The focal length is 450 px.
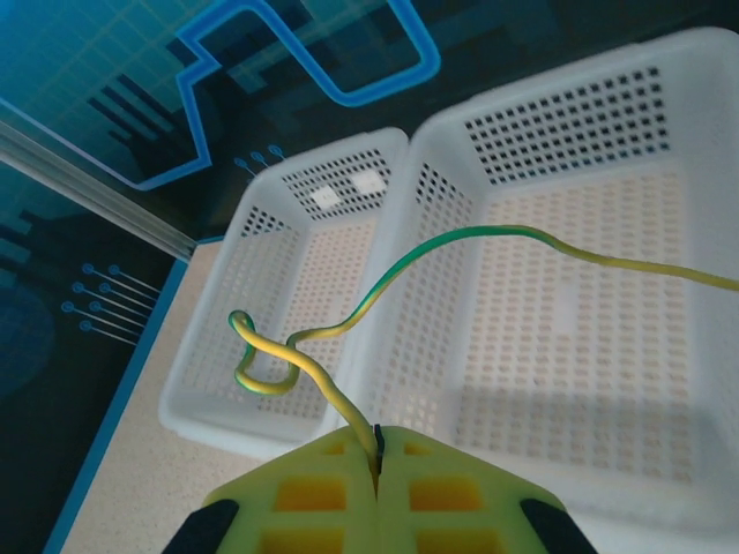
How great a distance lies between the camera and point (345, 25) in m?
0.398

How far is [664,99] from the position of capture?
0.357 m

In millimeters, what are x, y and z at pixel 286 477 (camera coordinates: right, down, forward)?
(-13, 31, 71)

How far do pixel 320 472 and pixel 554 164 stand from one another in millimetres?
434

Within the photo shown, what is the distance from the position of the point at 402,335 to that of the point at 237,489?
0.329 m

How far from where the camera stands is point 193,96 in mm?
530

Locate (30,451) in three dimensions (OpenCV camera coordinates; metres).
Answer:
(-0.540, 0.270, 0.709)

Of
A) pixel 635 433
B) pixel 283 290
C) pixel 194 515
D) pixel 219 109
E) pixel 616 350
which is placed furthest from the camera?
pixel 283 290

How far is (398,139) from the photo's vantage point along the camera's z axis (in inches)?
18.62

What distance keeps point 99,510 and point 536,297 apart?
2.236 ft

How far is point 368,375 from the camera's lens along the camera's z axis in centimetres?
36.0

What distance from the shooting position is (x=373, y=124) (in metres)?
0.498

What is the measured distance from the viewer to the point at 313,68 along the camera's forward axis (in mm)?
450

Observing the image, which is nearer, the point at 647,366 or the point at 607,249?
the point at 647,366

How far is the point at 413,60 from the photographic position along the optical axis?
0.412 m

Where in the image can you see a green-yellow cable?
(497, 231)

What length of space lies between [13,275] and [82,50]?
0.399m

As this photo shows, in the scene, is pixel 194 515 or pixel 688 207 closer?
pixel 194 515
